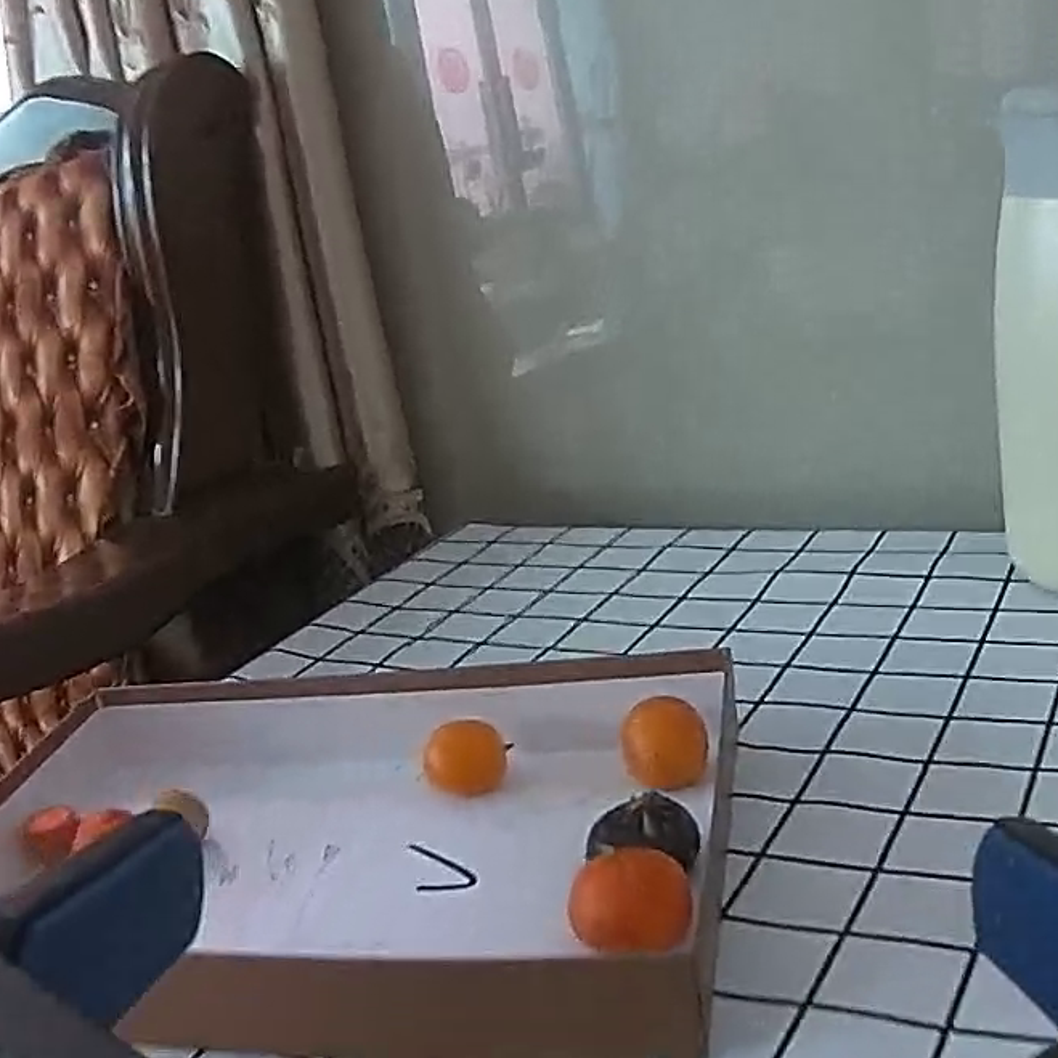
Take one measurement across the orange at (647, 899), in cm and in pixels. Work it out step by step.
Physical span ~ 4.2 cm
Edges: (569, 899), (692, 899)
Apparent span = 692 - 569 = 123 px
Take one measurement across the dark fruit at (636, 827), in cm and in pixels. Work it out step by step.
Physical span ~ 3.9 cm
Edges: (595, 823), (698, 835)
Apparent span = sqrt((698 - 595)**2 + (835 - 823)**2) = 104 px
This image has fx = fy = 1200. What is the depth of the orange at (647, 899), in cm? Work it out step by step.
Distance = focal length * physical span / apparent span = 1200 * 4.2 / 123 = 41.0 cm
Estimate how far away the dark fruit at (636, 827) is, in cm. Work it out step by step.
Distance = focal length * physical span / apparent span = 1200 * 3.9 / 104 = 45.0 cm
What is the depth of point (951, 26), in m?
0.671
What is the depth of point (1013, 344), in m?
0.607
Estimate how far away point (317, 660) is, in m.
0.718
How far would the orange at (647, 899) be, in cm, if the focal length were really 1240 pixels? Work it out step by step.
Distance = focal length * physical span / apparent span = 1240 * 4.2 / 123 = 42.3 cm
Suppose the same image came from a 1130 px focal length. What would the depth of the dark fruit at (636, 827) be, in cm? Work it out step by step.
Distance = focal length * physical span / apparent span = 1130 * 3.9 / 104 = 42.4 cm
